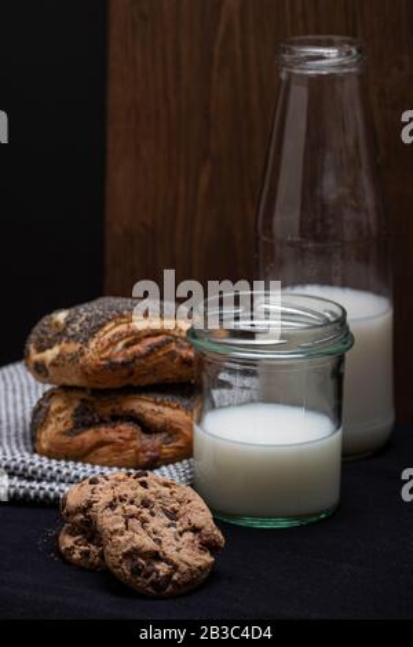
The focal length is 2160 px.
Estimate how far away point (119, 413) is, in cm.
129.7
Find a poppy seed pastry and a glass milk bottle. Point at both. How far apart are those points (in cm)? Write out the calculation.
Poppy seed pastry: at (109, 347), depth ≈ 128.0 cm
Glass milk bottle: at (332, 218), depth ≈ 134.4 cm
Gap in the image plane ≈ 15.8 cm
Depth gap = 134.4 - 128.0 = 6.4 cm
Straight-line distance = √(gap in the image plane² + depth gap²) = √(15.8² + 6.4²) = 17.0 cm
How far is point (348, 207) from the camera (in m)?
1.34
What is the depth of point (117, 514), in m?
1.15
